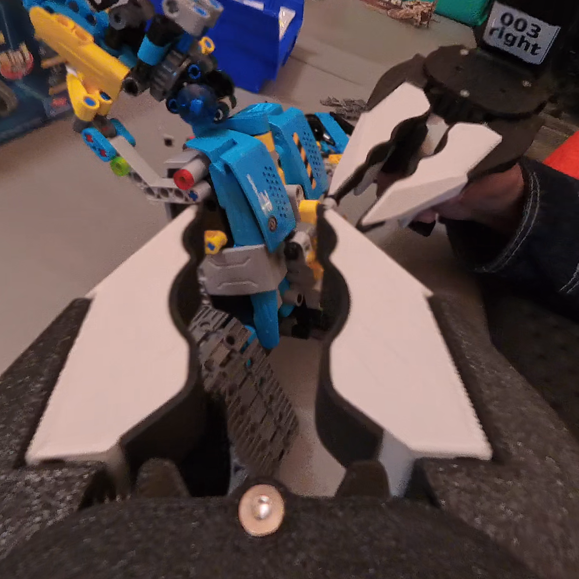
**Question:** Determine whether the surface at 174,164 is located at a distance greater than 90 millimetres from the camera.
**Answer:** yes

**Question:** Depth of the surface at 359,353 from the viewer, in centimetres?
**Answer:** approximately 8.1 centimetres

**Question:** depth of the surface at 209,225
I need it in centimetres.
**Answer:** approximately 17.1 centimetres

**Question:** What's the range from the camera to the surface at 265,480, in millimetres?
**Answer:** approximately 195 millimetres

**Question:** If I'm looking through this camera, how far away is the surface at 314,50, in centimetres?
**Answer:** approximately 68.6 centimetres

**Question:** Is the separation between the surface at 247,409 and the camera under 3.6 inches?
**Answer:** no

